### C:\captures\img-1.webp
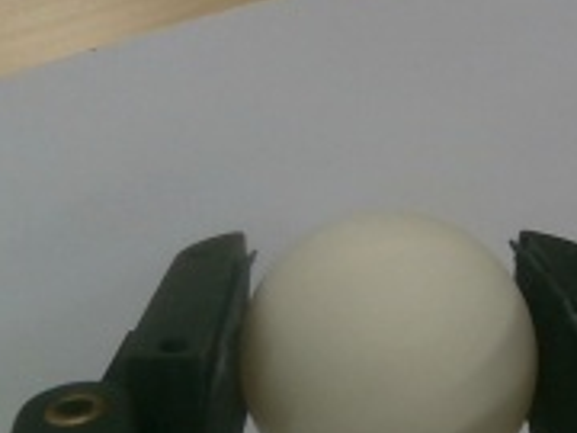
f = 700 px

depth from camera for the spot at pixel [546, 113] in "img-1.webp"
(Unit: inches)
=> 12.4 inches.
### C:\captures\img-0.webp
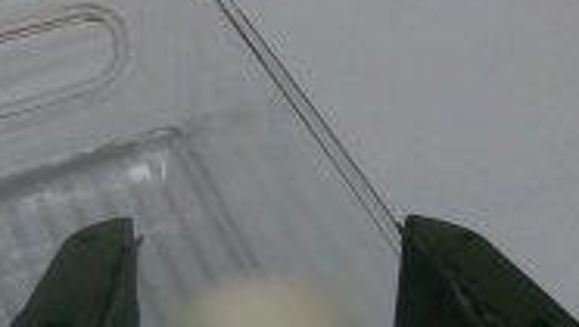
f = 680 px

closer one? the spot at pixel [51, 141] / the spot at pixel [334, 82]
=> The spot at pixel [51, 141].
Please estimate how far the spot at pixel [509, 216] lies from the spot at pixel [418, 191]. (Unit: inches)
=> 1.2 inches.
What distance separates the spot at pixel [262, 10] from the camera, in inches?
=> 11.6 inches.
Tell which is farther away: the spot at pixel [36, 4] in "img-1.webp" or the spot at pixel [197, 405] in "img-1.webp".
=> The spot at pixel [36, 4] in "img-1.webp".
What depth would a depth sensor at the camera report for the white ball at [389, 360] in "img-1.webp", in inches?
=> 3.0 inches.
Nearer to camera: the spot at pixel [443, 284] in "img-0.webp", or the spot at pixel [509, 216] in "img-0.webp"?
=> The spot at pixel [443, 284] in "img-0.webp".
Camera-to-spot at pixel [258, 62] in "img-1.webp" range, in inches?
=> 12.5 inches.
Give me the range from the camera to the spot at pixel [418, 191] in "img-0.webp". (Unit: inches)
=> 9.7 inches.
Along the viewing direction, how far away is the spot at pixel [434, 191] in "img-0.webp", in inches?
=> 9.7 inches.
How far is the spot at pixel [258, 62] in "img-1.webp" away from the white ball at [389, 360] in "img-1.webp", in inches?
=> 10.1 inches.
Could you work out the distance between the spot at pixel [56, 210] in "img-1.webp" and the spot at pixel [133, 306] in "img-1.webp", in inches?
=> 2.0 inches.
